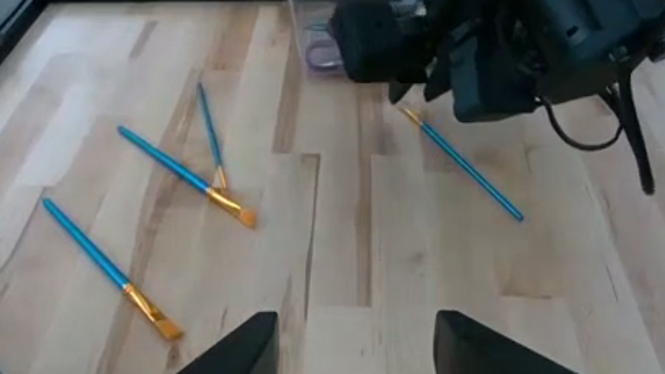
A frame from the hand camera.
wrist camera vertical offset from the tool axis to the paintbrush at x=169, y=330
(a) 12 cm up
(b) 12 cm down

b

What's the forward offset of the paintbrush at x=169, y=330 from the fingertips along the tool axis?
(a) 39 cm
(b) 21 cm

b

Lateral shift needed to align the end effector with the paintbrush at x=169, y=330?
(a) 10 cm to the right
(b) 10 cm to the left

b

